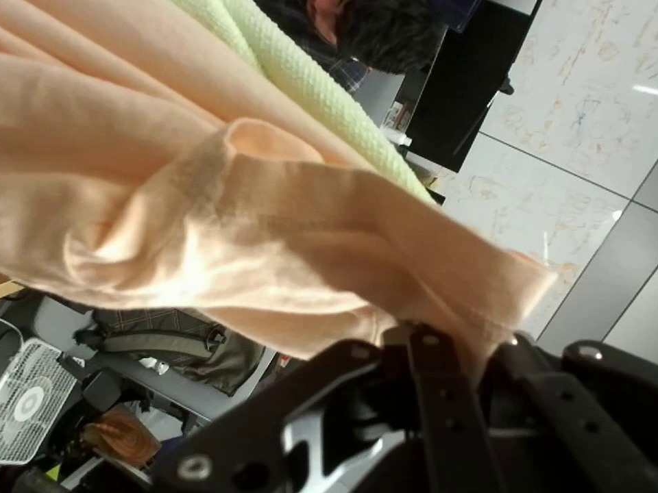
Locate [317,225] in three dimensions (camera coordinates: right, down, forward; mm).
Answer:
(-3, -6, 138)

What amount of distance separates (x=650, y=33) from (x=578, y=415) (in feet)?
9.745

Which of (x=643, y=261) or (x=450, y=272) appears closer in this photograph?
(x=450, y=272)

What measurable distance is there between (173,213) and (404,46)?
1023 mm

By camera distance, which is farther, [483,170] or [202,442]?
[483,170]

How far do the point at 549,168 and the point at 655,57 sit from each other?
710 mm

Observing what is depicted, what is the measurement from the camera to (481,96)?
2.422 m

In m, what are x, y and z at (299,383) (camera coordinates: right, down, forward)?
(-0.006, 0.029, 0.108)

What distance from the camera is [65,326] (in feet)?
5.213

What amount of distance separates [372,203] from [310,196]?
0.055 ft

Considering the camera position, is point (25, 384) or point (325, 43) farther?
point (25, 384)

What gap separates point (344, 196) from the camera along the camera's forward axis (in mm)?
134

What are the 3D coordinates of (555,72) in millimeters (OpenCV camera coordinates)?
(1189, -913, 2597)

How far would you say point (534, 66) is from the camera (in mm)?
2621

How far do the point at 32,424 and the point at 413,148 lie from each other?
7.522ft

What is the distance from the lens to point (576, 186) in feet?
8.930

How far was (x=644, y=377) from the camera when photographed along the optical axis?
107 mm

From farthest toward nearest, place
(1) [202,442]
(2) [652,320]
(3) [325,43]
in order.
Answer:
(2) [652,320] > (3) [325,43] > (1) [202,442]

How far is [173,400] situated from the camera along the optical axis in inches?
71.31

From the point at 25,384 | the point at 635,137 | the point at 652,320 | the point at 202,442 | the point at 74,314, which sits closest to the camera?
the point at 202,442

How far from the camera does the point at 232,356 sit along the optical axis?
1.886 metres

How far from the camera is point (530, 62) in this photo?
2.622 meters

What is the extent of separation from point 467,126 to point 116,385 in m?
1.933
